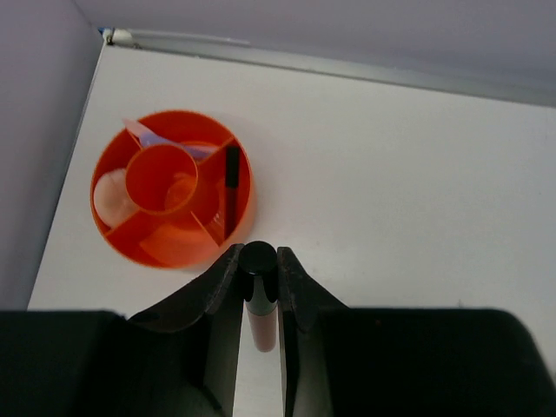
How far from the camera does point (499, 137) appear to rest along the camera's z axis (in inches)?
15.96

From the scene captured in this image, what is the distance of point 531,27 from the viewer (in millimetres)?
342

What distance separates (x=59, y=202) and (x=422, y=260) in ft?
1.413

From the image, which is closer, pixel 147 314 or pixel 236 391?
pixel 147 314

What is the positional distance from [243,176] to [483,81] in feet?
1.099

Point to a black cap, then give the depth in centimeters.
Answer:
(258, 256), 12.1 centimeters

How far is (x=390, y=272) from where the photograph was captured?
14.85 inches

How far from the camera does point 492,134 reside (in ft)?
1.333

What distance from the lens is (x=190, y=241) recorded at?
1.184 ft

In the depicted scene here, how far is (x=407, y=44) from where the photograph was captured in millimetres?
400

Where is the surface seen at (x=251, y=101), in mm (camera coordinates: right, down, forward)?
(-29, -140, 424)

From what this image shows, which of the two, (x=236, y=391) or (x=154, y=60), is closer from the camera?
(x=236, y=391)

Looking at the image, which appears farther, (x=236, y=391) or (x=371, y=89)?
(x=371, y=89)

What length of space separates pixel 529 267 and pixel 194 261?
36.8cm

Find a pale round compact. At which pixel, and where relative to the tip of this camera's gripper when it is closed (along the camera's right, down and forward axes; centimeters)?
(114, 192), offset (-14.2, -3.6, 16.2)

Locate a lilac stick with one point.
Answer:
(157, 140)

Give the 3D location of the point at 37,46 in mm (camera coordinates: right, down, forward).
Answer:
(-276, -195, 391)

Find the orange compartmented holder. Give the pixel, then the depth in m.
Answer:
[117, 235], 0.307 m

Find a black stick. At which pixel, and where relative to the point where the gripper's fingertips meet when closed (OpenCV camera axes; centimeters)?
(232,178), offset (-3.4, -5.0, 17.2)

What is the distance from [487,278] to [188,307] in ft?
1.287

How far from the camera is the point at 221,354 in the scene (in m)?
0.083

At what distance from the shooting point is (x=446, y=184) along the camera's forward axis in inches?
15.57
